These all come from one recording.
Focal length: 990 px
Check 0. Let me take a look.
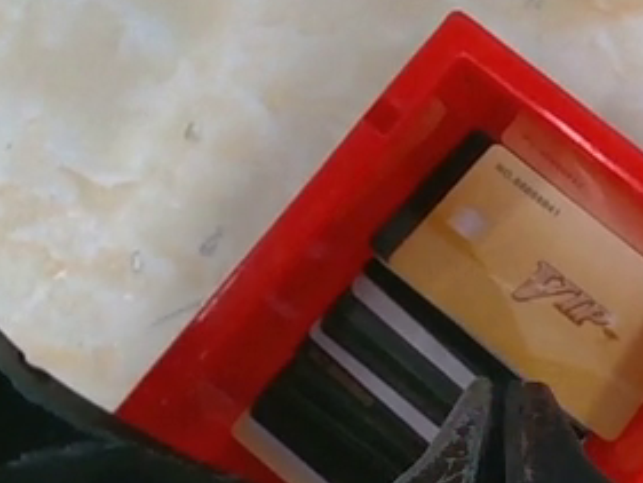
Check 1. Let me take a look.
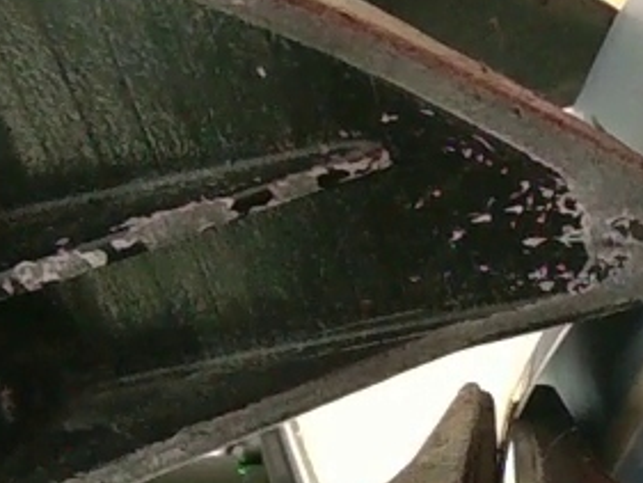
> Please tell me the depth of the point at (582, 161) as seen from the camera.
9.6 cm
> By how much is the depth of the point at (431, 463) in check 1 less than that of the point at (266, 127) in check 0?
23.5 cm
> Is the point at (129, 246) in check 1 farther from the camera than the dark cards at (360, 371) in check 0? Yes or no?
No
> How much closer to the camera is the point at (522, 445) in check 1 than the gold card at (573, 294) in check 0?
17.2 cm
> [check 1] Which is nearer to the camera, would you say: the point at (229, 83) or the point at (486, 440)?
The point at (229, 83)
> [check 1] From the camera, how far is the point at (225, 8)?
8.6 cm
